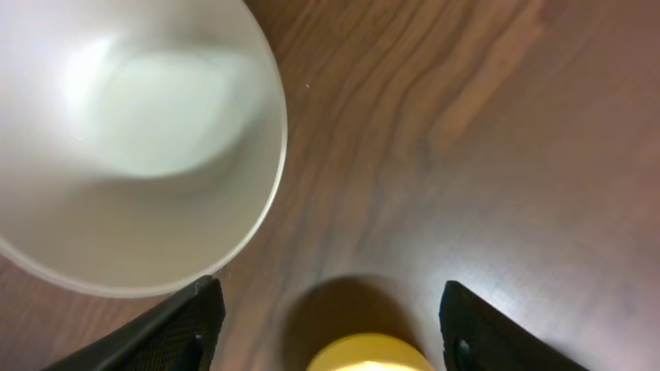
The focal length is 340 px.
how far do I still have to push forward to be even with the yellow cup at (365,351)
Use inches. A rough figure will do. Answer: 3in
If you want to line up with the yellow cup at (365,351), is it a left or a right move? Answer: Right
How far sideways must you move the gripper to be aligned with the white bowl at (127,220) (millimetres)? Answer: 127mm left
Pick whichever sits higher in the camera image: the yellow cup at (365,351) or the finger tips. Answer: The finger tips
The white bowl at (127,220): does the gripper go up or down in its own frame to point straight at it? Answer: Down
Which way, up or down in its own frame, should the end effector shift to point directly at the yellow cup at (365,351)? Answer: Down
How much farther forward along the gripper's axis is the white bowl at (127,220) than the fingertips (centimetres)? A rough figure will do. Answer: 11cm
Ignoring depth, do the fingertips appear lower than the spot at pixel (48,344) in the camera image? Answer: No
